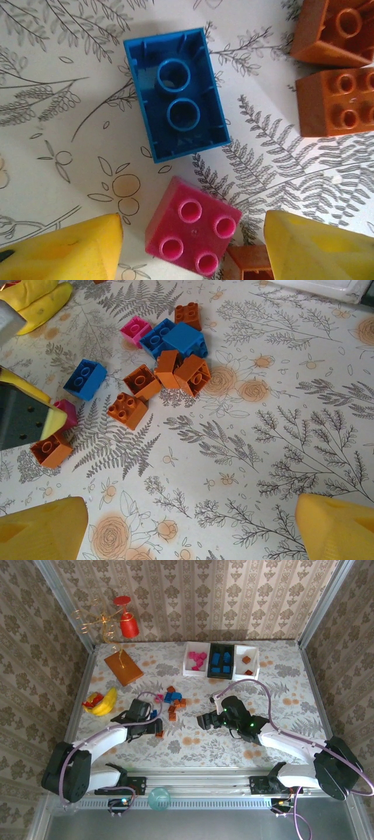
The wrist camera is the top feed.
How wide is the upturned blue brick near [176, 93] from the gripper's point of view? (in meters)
0.031 meters

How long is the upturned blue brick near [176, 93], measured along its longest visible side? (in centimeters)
4.7 centimeters

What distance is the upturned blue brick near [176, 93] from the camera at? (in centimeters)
9.2 centimeters

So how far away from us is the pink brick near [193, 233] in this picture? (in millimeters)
92 millimeters

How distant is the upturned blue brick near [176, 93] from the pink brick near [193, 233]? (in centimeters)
5.7 centimeters

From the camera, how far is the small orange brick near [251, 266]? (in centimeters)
9.7 centimeters

